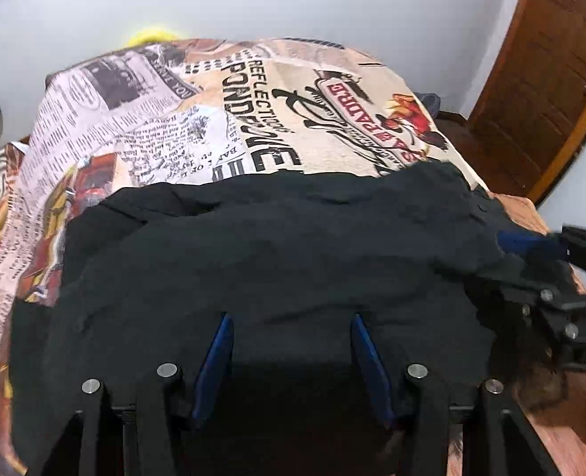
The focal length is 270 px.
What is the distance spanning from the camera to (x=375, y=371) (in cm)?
7.9

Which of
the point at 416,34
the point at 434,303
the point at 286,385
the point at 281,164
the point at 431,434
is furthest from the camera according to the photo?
the point at 416,34

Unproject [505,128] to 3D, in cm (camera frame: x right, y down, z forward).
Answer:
(146.5, -77.6, 134.8)

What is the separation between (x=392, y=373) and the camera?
7.4cm

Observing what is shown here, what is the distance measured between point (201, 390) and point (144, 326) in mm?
59

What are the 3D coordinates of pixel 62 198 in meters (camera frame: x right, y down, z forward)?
(-0.259, -0.048, 0.223)

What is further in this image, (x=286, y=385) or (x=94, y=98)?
(x=94, y=98)

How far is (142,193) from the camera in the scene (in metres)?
0.179

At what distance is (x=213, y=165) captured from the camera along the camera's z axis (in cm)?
24.6

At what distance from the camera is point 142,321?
0.110m

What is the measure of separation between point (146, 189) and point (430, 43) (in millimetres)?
1762

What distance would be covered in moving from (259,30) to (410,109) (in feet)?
2.918

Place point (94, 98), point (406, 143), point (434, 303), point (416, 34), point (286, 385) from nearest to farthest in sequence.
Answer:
point (286, 385), point (434, 303), point (94, 98), point (406, 143), point (416, 34)

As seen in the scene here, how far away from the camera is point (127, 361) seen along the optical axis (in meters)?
0.097

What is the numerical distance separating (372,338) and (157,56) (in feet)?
1.716

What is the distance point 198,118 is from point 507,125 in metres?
1.994

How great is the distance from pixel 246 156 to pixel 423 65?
168.9cm

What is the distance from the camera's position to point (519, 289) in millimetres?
99

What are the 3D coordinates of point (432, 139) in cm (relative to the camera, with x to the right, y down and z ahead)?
(25.8, -18.4, 43.5)

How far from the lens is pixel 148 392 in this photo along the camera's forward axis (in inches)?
2.38

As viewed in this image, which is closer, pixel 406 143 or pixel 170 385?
pixel 170 385

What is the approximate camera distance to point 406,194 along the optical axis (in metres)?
0.146

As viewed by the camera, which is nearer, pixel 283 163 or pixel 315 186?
pixel 315 186
